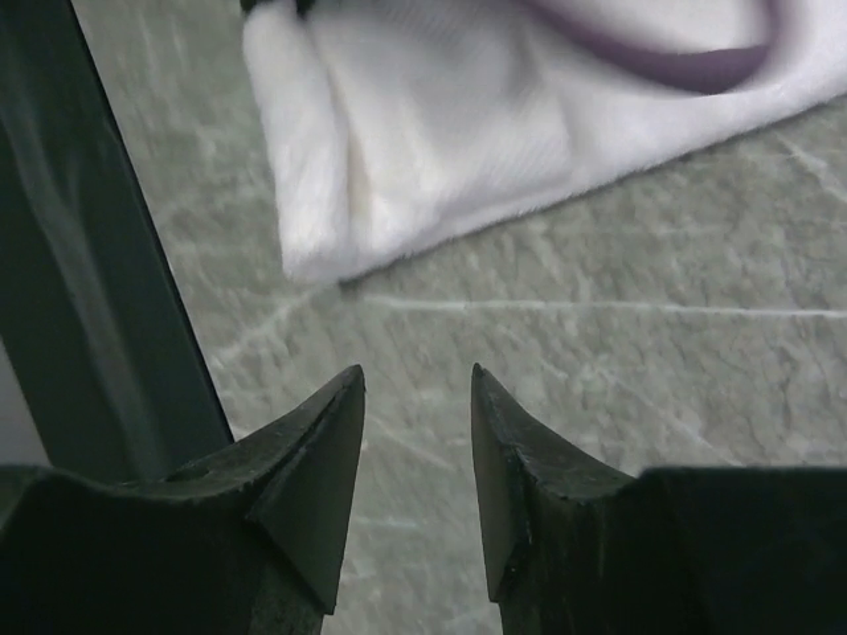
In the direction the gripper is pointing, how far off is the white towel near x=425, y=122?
15.6 cm more.
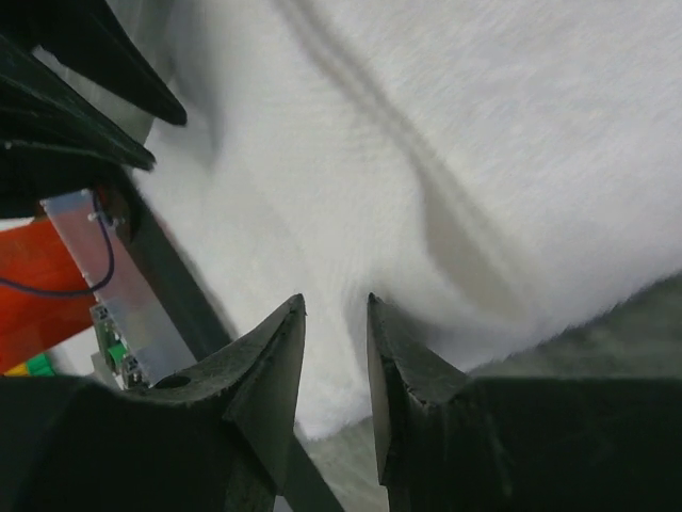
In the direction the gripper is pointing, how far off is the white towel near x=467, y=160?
2.5 cm more.
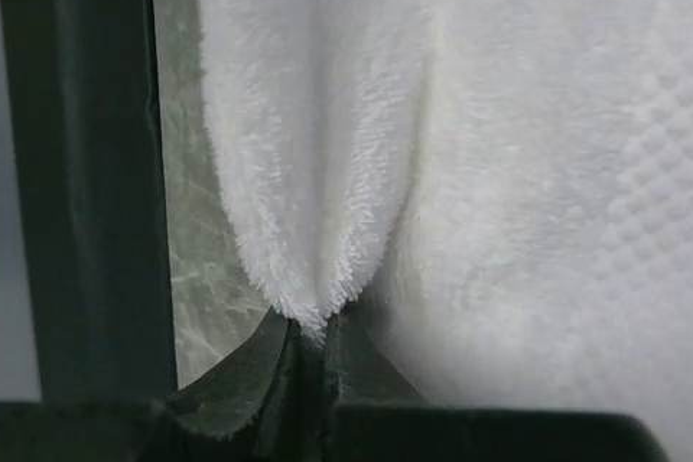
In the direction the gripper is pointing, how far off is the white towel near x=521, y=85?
2.1 cm more.
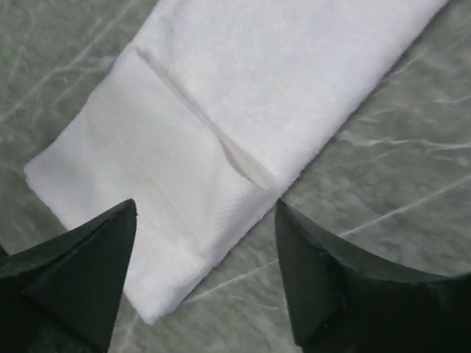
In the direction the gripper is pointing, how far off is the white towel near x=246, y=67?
16.6 cm more.
